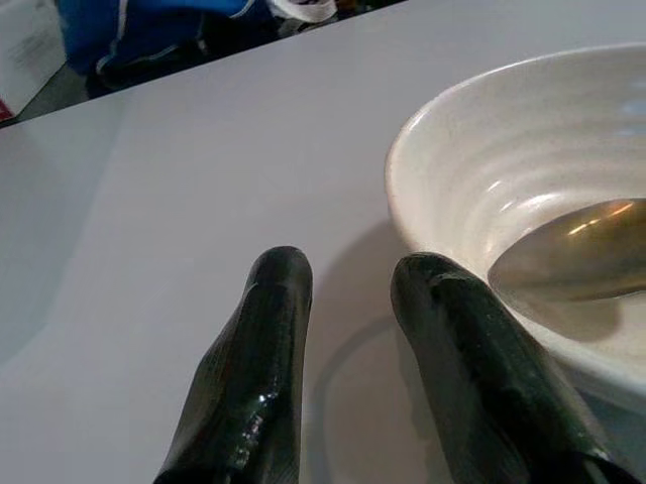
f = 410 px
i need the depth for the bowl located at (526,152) 172 mm, roughly.
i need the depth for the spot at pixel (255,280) 83 mm, roughly.
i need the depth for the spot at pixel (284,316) 71 mm, roughly.
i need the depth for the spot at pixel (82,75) 577 mm, roughly.
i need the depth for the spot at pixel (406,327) 93 mm, roughly.
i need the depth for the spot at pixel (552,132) 170 mm, roughly.
